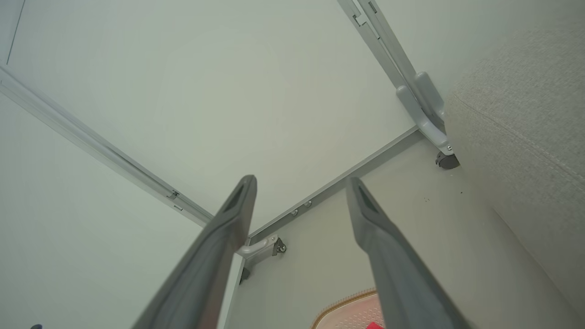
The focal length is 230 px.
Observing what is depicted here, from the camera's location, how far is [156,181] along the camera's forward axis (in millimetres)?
959

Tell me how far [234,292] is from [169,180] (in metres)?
0.550

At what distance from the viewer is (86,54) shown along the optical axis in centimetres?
70.9

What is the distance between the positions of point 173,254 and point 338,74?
2.796ft

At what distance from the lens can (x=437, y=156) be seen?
0.677 metres

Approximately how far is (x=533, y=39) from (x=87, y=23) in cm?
107.7

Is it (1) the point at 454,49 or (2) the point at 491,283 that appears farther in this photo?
(1) the point at 454,49

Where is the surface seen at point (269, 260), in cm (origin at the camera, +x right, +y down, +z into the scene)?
(-10.1, 44.3, 102.2)

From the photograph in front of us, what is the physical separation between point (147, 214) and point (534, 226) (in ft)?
3.286

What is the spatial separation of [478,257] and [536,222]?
11.43 inches

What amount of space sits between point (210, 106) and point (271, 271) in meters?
0.719

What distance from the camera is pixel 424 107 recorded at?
0.743 m

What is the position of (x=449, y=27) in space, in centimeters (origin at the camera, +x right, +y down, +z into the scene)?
(45.7, -39.4, 62.5)

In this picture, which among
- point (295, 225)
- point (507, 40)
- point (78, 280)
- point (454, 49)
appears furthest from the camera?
point (295, 225)

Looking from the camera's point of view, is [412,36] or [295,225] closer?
[412,36]

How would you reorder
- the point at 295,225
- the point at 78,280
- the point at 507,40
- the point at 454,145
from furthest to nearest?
the point at 295,225 > the point at 78,280 > the point at 454,145 > the point at 507,40

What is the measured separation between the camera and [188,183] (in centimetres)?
97.9

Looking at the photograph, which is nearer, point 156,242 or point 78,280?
point 78,280

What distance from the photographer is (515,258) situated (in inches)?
16.81

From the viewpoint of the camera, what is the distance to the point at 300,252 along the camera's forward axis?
901 mm

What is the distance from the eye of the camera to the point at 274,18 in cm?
64.7

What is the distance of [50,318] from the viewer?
492 millimetres

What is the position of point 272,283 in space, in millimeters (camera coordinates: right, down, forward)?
(-80, 489, 906)
